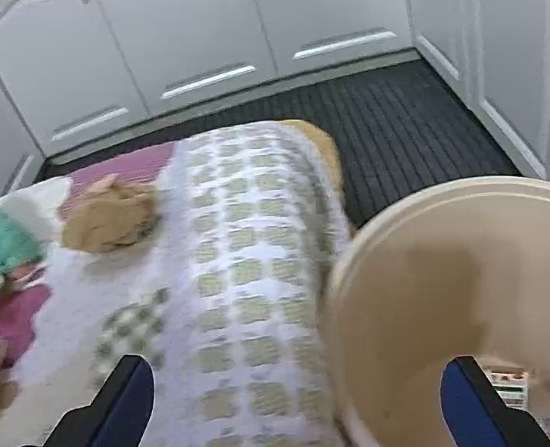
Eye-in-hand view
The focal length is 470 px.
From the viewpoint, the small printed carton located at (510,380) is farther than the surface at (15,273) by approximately 12.1 cm.
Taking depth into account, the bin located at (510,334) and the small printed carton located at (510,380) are 5.4 cm apart.
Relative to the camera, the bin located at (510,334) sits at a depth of 43.7 cm.
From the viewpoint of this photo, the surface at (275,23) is 137.2 cm away.
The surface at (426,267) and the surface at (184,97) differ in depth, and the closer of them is the surface at (426,267).
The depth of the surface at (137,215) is 30.1 cm.
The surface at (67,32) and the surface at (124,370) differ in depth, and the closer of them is the surface at (124,370).
